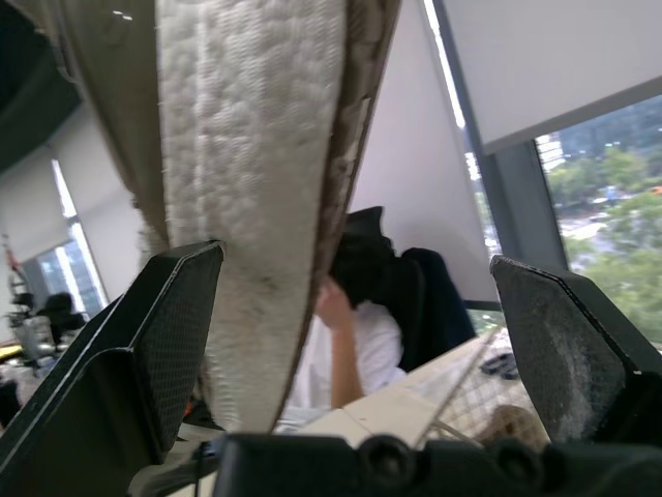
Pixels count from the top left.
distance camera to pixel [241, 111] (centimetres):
8.5
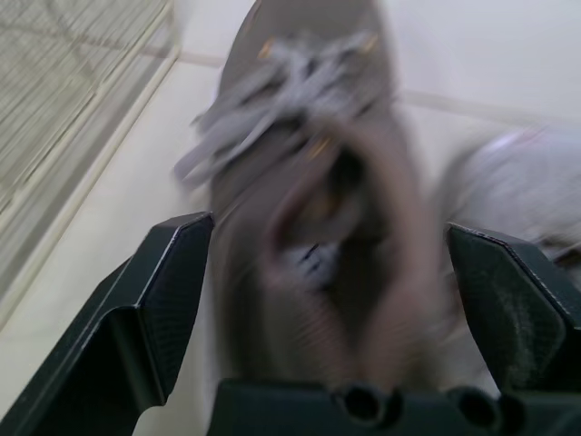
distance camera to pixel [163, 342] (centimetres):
6.7
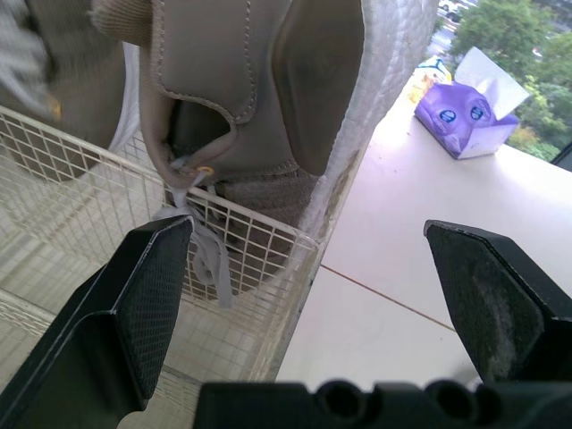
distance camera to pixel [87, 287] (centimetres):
6.3
